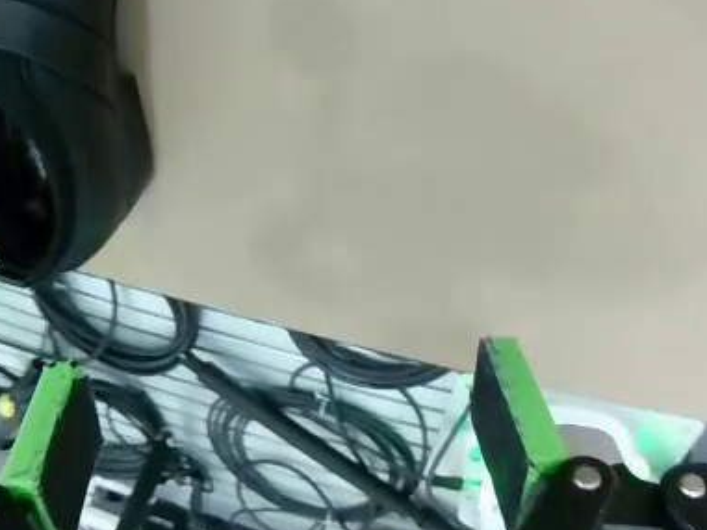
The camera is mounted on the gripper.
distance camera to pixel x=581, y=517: 8.9 centimetres.
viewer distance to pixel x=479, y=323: 36.3 centimetres.
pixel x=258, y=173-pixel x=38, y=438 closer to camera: Pixel x=38, y=438.
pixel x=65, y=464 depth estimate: 11.0 centimetres.
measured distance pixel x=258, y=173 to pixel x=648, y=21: 19.9 centimetres.
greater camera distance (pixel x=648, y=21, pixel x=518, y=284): Pixel x=518, y=284.
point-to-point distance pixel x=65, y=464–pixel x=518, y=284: 27.0 centimetres.
